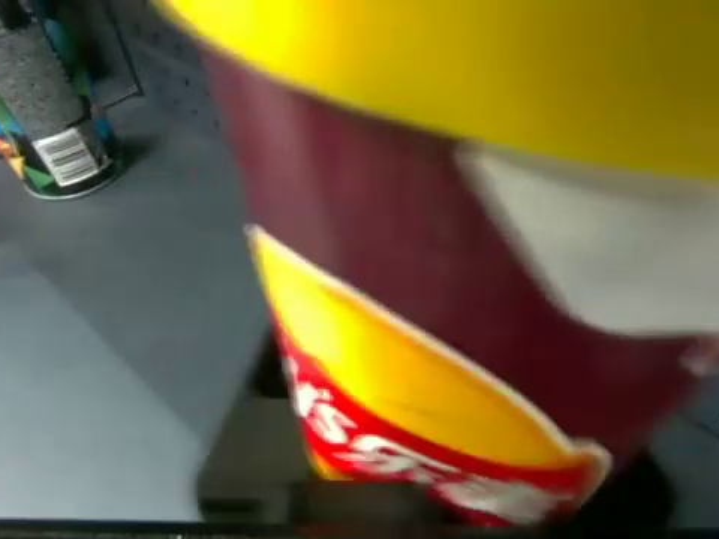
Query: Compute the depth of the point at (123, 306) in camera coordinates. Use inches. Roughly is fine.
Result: Depth: 11 inches.
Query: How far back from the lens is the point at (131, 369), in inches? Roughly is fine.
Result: Depth: 10 inches.
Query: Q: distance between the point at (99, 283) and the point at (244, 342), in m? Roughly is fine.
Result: Around 0.09 metres, point to point.
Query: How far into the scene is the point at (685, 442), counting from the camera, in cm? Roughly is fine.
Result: Depth: 22 centimetres.
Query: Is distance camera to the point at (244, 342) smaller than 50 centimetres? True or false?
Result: true
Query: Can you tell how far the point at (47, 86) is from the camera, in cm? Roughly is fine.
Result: The point at (47, 86) sits about 27 centimetres away.
